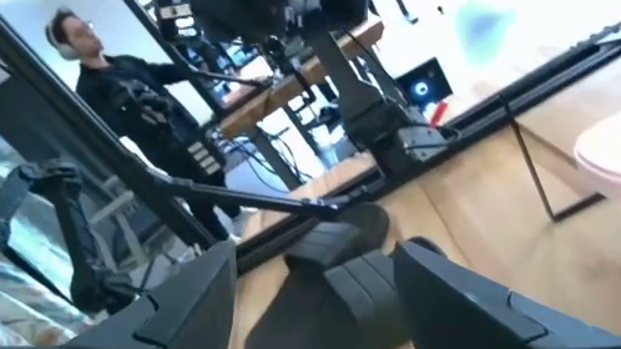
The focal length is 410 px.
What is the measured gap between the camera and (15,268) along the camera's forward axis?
238.9cm

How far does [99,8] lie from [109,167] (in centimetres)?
281.0

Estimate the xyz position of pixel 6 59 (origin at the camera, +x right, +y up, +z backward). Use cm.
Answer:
(-40.9, 15.5, -52.5)

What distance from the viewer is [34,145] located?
294.9cm

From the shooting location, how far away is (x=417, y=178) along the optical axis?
0.672 meters

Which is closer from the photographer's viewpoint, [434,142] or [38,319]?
[434,142]

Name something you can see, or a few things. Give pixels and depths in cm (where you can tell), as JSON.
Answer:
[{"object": "person", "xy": [107, 66]}, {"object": "black slides", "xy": [326, 293], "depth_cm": 50.2}]

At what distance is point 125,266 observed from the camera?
6.738ft

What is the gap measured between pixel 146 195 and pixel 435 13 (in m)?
3.455

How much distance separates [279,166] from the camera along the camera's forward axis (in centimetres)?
182.9

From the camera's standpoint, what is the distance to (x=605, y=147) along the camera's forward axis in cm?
27.7

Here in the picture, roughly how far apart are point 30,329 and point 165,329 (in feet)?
9.440

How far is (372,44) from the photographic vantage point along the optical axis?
1527mm

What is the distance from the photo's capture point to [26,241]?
2.593m

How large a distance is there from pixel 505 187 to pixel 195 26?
16.99 inches

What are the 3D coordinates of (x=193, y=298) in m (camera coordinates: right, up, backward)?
(-0.020, -0.022, -0.069)

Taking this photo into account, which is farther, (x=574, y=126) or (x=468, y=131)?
(x=468, y=131)
